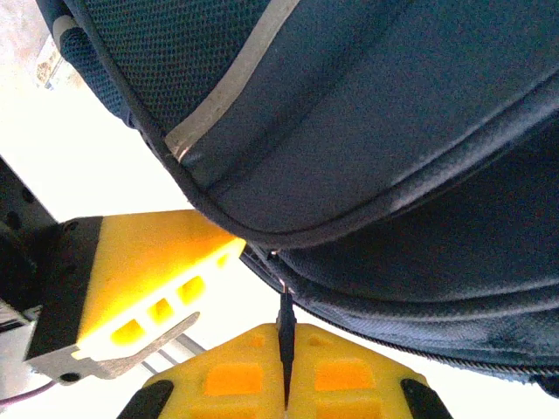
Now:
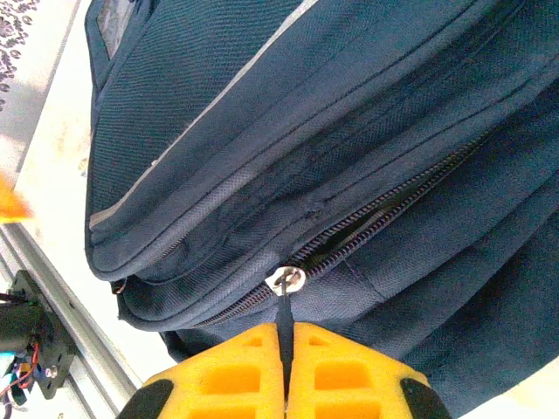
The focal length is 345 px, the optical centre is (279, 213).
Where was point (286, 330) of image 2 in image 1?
on the gripper
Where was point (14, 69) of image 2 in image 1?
out of view
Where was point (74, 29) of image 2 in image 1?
out of view
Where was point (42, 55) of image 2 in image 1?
out of view
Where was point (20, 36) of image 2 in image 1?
out of view
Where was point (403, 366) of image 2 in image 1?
on the gripper
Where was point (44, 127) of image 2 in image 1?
out of view
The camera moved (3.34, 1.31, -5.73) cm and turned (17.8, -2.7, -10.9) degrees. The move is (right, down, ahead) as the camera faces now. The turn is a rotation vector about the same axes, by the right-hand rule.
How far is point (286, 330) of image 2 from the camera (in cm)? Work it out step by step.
In image 1: it moves with the camera, so can't triangulate
Depth ≈ 8.5 cm
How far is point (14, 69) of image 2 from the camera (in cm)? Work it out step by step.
In image 1: out of view, so can't triangulate
Depth ≈ 58.0 cm
